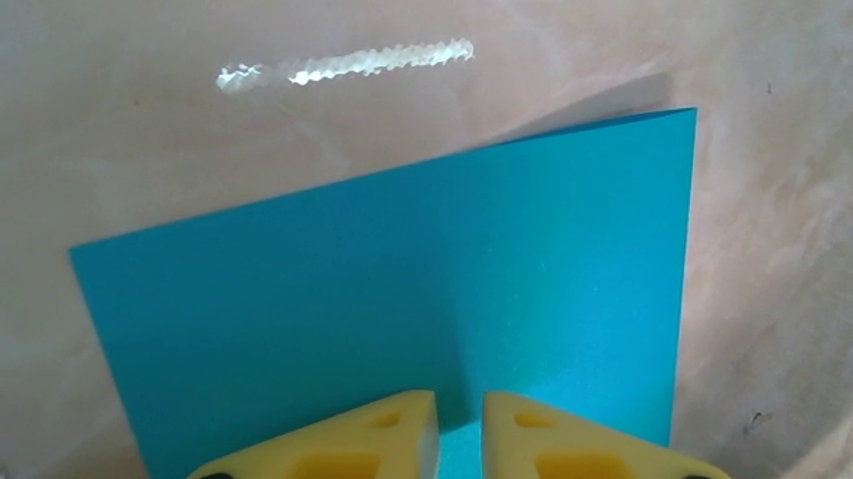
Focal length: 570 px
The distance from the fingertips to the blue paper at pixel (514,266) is 0.027m.
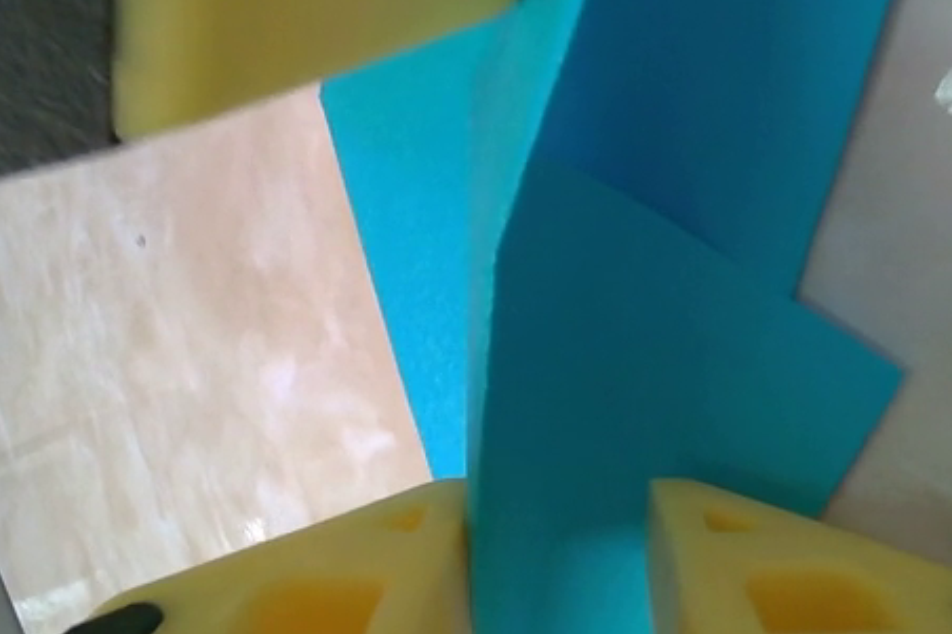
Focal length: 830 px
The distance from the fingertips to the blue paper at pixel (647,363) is 0.020m.
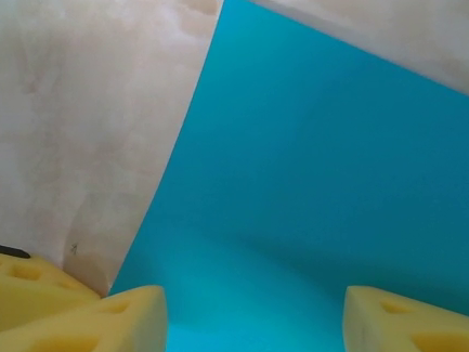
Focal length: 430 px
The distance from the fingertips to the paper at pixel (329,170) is 0.034m.
